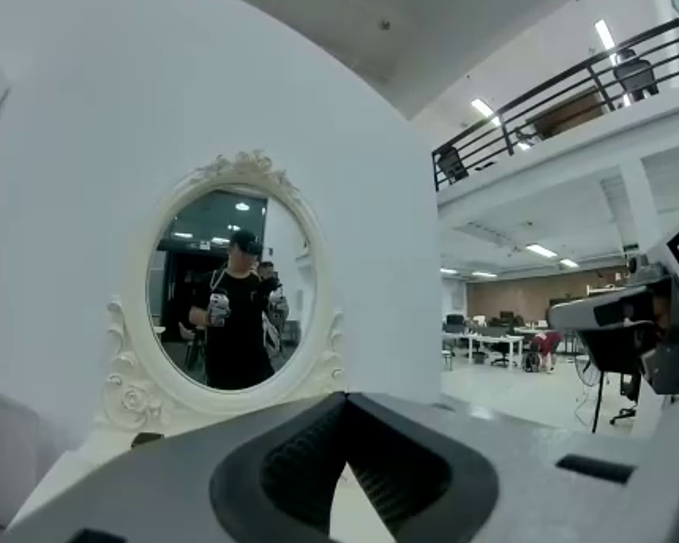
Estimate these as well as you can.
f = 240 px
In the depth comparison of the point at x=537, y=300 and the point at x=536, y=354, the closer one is the point at x=536, y=354.
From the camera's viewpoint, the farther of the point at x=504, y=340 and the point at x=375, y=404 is the point at x=504, y=340.
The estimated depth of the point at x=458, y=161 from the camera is 3.3 meters.
